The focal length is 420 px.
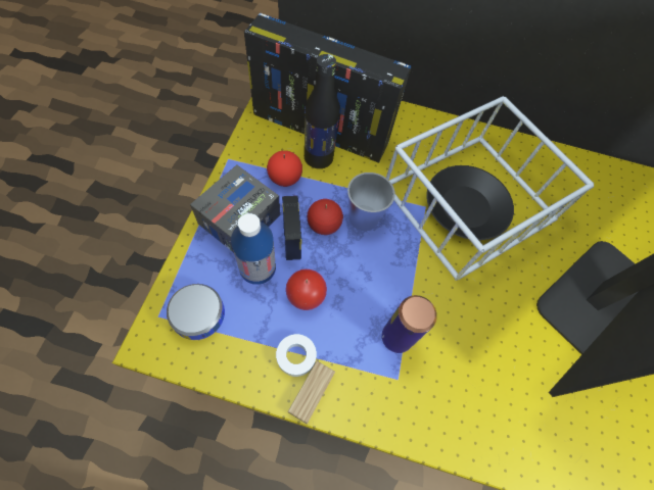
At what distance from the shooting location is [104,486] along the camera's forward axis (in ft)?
3.618

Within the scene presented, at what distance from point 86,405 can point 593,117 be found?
4.923 ft

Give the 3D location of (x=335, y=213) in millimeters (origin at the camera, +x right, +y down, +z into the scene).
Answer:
(15, -54, 724)

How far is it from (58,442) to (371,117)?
117.6cm

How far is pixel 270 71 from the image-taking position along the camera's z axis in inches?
30.04

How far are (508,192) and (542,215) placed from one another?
14.8 centimetres

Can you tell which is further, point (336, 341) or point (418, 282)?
point (418, 282)

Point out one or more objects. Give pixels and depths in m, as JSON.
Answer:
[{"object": "block", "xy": [311, 392], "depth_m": 0.627}, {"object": "box", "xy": [291, 228], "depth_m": 0.679}, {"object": "cup", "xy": [369, 198], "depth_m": 0.779}]

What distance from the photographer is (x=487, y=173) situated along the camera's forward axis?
2.719ft

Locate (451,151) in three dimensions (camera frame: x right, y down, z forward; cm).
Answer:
(25.5, -19.2, 86.3)

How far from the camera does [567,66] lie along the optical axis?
873 mm

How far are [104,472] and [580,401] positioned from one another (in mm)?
1146

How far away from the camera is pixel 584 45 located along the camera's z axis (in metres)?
0.827

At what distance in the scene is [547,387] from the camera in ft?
2.206

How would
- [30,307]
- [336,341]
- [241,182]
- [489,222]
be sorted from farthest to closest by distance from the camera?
[30,307] → [489,222] → [241,182] → [336,341]

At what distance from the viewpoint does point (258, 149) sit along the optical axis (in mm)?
845

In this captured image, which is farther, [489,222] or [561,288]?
[489,222]

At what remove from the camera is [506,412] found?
2.134 feet
